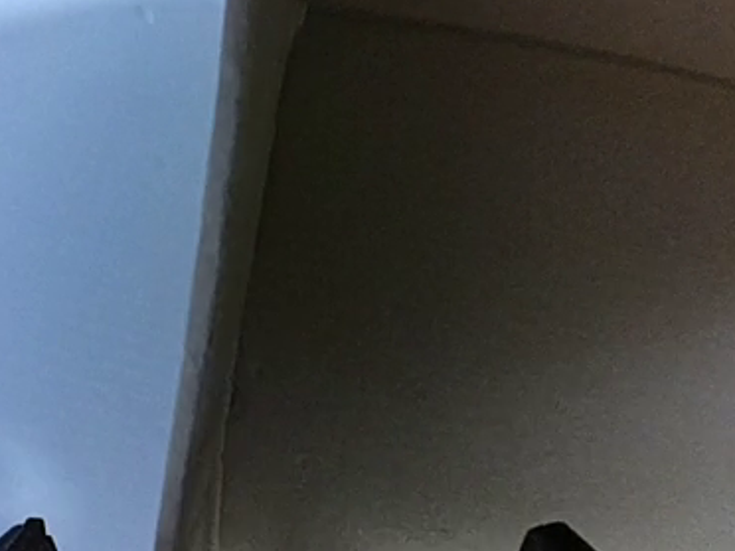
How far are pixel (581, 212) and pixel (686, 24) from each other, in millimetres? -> 51 millimetres
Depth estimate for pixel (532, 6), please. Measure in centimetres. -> 13.9 centimetres
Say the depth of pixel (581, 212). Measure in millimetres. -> 154 millimetres
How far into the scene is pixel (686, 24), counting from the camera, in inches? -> 5.3 inches
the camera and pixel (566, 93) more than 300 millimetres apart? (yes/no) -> no
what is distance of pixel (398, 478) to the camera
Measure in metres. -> 0.151 metres
